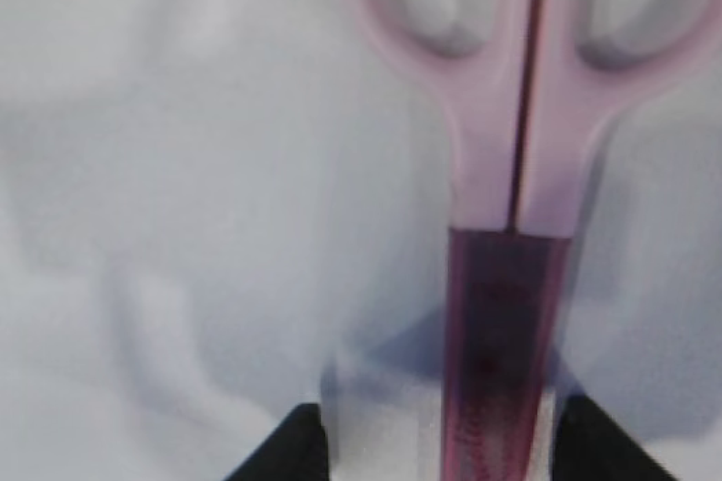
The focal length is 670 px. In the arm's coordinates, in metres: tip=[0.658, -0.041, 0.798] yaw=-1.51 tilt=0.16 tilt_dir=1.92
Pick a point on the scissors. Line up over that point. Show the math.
Scissors: pixel (507, 319)
Where the gripper would land: (437, 420)
Offset right in the picture ≈ 0.012 m
Offset up in the picture ≈ 0.024 m
Picture right, in the arm's axes = (cos(yaw), sin(yaw)) = (cos(-1.51), sin(-1.51)) = (0.061, -0.998)
Picture up, in the arm's axes = (-sin(yaw), cos(yaw)) = (0.998, 0.061)
Move = offset right × picture right + offset up × picture up = 0.012 × (0.061, -0.998) + 0.024 × (0.998, 0.061) = (0.025, -0.011) m
New position = tip + move = (0.658, -0.041) + (0.025, -0.011) = (0.683, -0.052) m
Length of the move = √(0.025² + (-0.011)²) = 0.027 m
Already lined up (within 0.02 m)? 0.027 ≥ 0.02, so no
